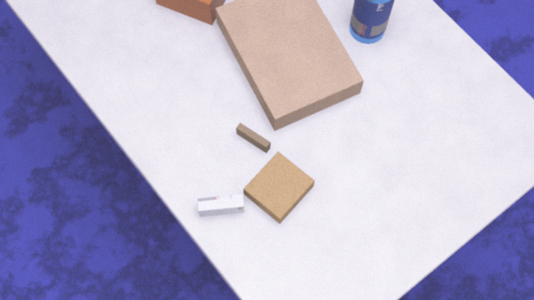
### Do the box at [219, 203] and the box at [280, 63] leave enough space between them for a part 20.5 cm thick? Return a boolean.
False

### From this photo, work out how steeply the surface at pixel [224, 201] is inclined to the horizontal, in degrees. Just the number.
0

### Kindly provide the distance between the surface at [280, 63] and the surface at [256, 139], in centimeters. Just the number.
12.3

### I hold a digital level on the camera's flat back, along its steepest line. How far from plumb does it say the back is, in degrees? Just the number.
67

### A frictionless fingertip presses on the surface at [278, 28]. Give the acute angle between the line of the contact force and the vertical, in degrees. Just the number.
0

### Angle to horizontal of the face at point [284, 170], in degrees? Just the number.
0

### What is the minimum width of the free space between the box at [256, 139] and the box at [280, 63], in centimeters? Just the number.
2.6

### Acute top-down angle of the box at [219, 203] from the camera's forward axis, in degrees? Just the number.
83

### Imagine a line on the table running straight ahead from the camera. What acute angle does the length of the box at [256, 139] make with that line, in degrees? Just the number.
56

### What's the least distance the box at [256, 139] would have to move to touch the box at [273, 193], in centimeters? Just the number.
1.7

